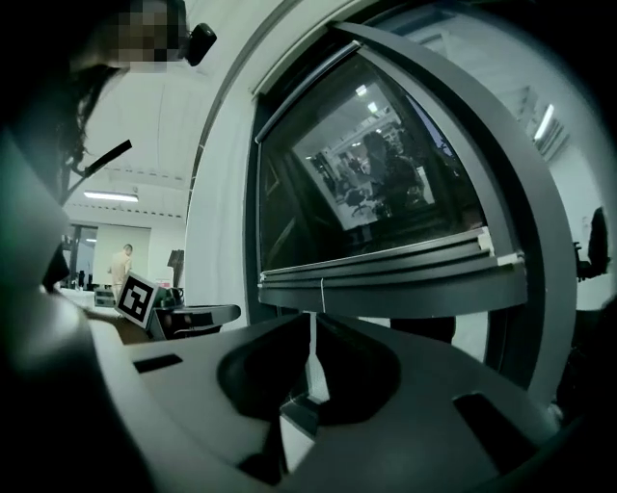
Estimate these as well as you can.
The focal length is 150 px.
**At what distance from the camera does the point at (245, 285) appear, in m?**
around 0.56 m

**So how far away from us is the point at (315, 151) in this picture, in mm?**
around 458 mm

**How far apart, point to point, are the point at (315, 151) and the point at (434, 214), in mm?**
around 411 mm

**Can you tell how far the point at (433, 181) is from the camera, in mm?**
around 217 mm

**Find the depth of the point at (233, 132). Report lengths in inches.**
around 27 in

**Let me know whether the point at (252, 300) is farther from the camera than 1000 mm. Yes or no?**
no

